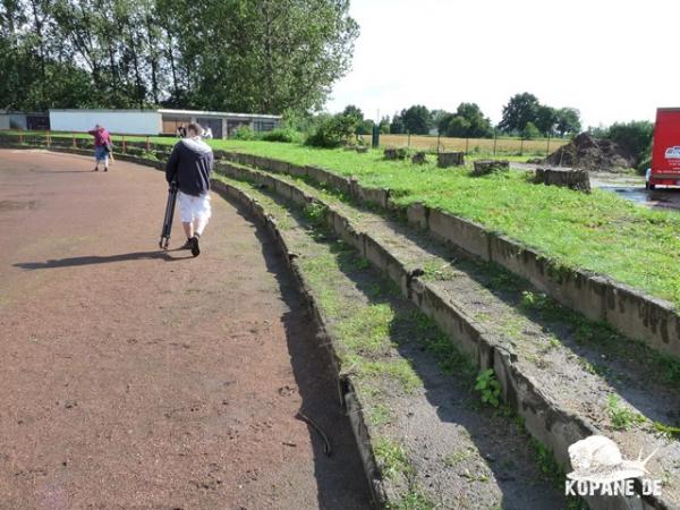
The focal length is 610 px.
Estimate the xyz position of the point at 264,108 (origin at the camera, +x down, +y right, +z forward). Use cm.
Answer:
(-1258, -646, 5250)

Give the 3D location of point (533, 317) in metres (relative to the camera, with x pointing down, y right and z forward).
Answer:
(0.47, 1.44, 4.57)

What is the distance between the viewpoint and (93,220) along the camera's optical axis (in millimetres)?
12031

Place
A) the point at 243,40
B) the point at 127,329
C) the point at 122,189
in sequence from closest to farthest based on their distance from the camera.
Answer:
the point at 127,329, the point at 122,189, the point at 243,40

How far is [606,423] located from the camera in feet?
10.2

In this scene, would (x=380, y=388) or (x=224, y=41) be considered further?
(x=224, y=41)

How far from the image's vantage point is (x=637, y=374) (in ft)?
11.8

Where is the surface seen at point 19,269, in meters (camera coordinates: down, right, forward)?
(0.19, -4.24, 8.12)

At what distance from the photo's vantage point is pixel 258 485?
11.2 feet

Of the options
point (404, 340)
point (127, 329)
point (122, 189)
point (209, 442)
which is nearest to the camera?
point (209, 442)

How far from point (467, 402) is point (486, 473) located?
726 mm

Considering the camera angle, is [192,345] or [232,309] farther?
[232,309]

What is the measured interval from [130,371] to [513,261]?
3414mm

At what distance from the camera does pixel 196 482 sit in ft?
11.2

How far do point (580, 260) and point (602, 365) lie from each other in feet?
3.88

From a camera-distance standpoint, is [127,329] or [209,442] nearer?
[209,442]

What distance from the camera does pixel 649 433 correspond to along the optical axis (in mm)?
2996

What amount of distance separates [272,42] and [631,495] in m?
51.2

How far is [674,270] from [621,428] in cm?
187

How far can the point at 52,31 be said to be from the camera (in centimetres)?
5738

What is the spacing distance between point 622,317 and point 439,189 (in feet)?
18.2

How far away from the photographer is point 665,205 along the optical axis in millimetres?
17547

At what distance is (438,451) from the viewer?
334 cm
